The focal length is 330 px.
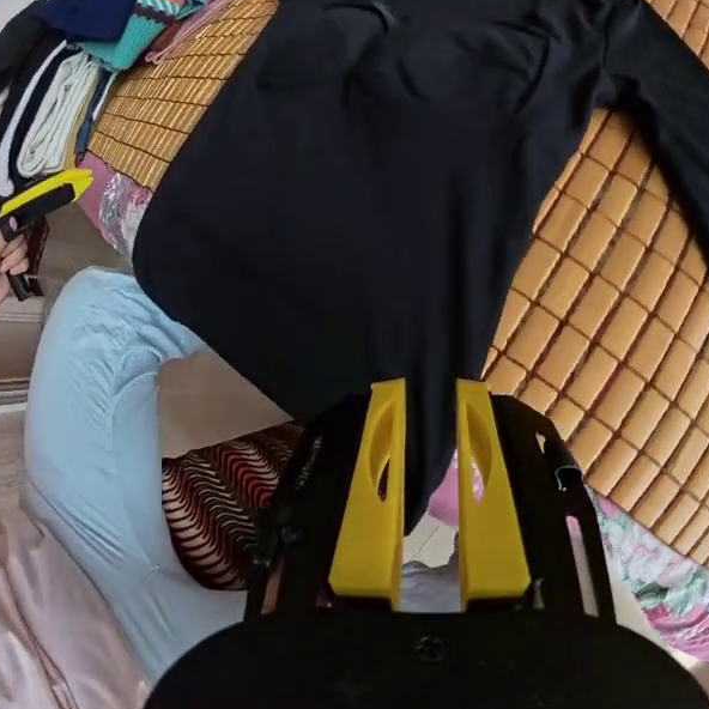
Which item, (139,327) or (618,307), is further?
(139,327)

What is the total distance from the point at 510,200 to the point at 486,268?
0.166 feet

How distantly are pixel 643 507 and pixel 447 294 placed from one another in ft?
0.66

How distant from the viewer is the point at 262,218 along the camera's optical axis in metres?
0.27

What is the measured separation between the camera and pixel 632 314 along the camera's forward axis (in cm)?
16.3

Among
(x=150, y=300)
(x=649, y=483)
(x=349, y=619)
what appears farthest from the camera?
(x=150, y=300)

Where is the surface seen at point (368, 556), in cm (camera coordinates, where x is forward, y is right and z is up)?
(6.1, 0.1, -4.1)

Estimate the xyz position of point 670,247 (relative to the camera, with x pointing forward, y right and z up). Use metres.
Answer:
(0.151, 0.202, 0.079)

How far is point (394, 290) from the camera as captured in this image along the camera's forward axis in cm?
22.9

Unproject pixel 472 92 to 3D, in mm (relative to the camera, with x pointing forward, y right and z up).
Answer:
(197, 75, 196)

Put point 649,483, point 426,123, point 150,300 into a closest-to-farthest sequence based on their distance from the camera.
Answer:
point 649,483, point 426,123, point 150,300

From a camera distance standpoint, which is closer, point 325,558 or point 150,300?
point 325,558

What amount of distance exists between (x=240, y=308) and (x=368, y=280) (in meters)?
0.12

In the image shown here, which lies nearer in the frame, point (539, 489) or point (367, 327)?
point (539, 489)

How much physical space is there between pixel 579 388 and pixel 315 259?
0.21m

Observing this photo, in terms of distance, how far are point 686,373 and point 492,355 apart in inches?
5.37

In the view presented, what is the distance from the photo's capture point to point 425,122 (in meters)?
0.21

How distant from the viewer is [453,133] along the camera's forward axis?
0.20 m

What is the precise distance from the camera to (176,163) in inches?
12.62

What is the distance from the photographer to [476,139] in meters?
0.20

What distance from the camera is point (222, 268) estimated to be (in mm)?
299

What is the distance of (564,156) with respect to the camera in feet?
0.59

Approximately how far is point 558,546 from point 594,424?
16.1 centimetres
